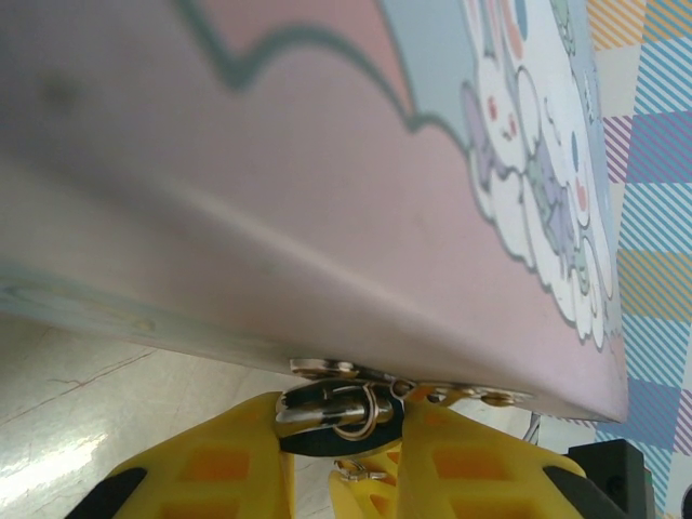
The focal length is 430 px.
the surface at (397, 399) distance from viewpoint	8 centimeters.
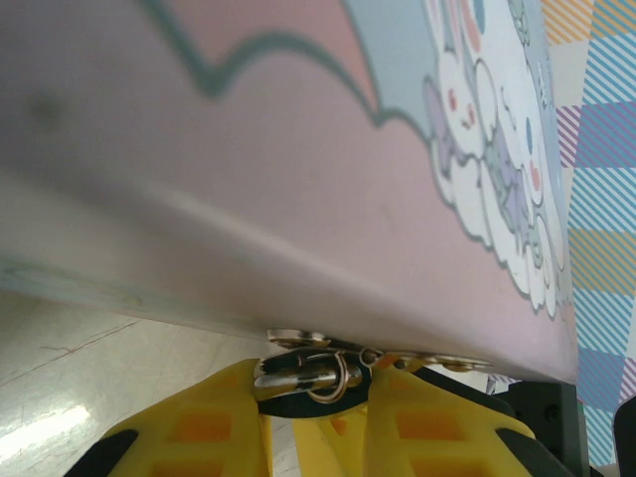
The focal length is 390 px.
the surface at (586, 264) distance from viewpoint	57 centimeters.
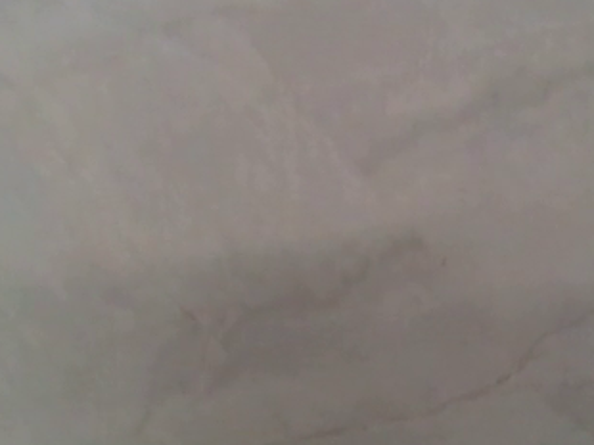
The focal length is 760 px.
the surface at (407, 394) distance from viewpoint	16 centimeters.
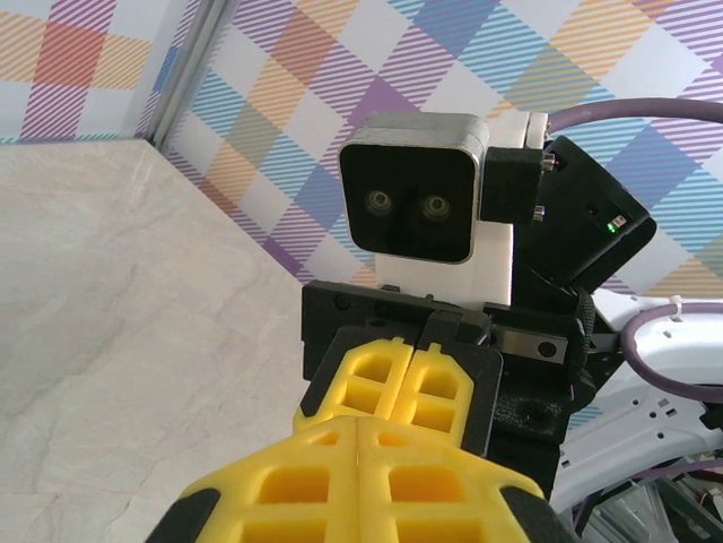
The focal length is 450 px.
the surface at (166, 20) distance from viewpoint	71 centimeters.
